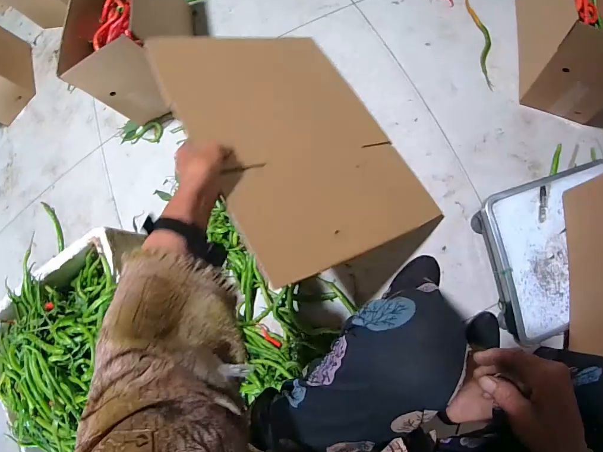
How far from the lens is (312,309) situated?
738 mm

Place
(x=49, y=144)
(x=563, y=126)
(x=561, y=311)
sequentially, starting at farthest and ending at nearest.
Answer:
(x=49, y=144), (x=563, y=126), (x=561, y=311)

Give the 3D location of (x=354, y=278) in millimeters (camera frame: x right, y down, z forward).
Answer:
(108, 107, 737)

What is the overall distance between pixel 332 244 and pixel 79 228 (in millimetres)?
792

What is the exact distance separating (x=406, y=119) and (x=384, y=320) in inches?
23.57

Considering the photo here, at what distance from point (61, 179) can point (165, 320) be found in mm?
916

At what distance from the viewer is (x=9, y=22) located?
1.226 metres

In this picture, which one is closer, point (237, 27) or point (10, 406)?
point (10, 406)

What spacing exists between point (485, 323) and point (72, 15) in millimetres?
1133

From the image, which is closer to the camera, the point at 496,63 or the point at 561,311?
the point at 561,311

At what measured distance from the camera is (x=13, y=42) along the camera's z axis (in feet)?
4.037

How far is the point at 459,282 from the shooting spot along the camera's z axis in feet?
2.292

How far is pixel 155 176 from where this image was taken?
0.869 meters

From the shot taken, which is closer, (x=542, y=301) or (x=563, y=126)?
(x=542, y=301)

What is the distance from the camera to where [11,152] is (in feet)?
3.503

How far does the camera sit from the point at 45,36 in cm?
110.4

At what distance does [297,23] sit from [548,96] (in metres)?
0.632

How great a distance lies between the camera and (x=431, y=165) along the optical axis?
73.5cm

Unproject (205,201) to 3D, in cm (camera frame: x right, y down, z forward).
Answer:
(-11.8, -3.0, 44.1)

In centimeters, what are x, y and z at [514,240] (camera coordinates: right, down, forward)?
(39.7, 2.7, 59.8)

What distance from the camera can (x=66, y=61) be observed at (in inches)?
24.24

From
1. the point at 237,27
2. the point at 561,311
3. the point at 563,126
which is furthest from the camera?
the point at 237,27

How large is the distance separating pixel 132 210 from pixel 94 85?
34.1 cm
